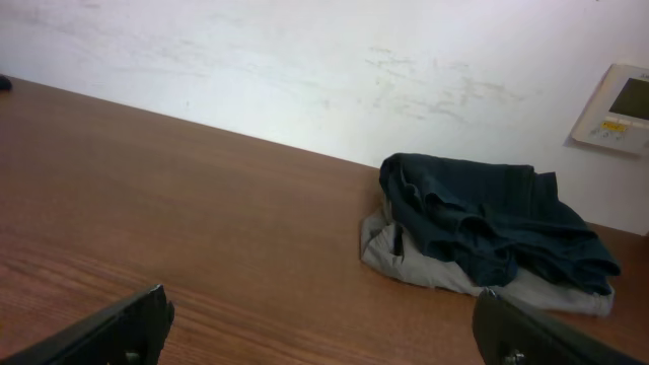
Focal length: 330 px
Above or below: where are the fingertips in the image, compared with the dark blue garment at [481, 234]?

below

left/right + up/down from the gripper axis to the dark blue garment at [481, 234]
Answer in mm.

right: 172; down: 129

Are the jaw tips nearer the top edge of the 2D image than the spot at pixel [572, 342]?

yes

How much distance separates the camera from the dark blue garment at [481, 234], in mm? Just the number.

356

